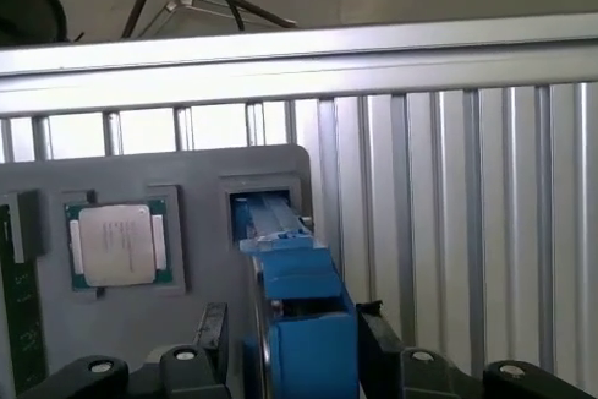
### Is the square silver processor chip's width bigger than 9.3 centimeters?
No.

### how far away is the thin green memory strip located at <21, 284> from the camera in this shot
Approx. 25.2 centimeters.

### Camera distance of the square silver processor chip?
Approx. 25.2 centimeters.

